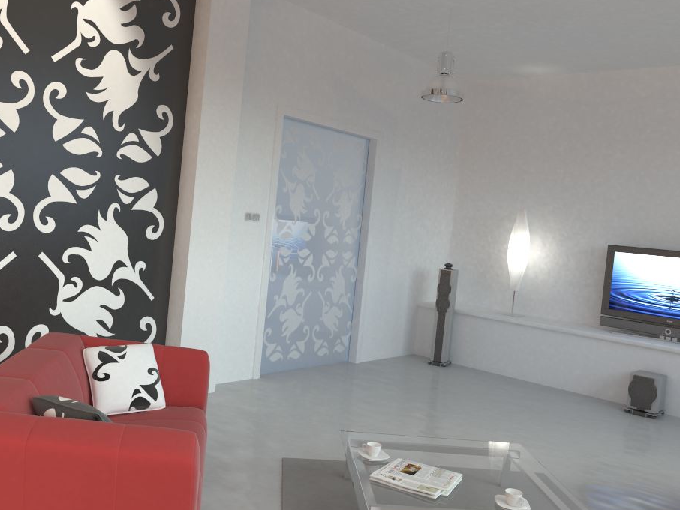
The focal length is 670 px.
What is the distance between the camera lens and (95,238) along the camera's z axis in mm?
4859

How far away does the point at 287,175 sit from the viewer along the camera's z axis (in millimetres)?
6418

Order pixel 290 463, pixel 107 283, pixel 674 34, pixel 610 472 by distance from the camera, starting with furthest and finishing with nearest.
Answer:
pixel 674 34
pixel 107 283
pixel 610 472
pixel 290 463

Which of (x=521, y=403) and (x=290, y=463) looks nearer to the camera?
(x=290, y=463)

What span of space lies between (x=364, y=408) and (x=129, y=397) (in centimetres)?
246

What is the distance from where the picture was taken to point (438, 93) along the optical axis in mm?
5720

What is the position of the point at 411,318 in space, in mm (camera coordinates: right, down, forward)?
(874, 773, 8151)

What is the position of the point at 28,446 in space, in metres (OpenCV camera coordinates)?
(-1.06, 0.65, 2.26)

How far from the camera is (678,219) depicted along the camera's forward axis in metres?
6.94

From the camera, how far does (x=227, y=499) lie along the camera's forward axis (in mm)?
3533

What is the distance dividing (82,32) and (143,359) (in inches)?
95.5

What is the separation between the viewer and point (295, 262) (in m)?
6.62

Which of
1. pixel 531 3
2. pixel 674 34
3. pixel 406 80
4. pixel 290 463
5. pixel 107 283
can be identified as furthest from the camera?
pixel 406 80

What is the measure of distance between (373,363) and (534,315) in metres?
2.04

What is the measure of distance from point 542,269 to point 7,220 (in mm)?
5775

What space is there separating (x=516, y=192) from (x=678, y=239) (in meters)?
1.89

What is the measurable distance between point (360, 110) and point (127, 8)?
281 centimetres

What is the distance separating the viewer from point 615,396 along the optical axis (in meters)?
6.72

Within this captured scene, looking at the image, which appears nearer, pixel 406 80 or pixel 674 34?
pixel 674 34

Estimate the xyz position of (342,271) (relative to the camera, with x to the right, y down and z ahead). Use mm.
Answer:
(28, 182, 7197)

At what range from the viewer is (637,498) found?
4145 millimetres

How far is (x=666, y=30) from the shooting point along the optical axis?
5906mm

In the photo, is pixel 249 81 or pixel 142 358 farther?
pixel 249 81
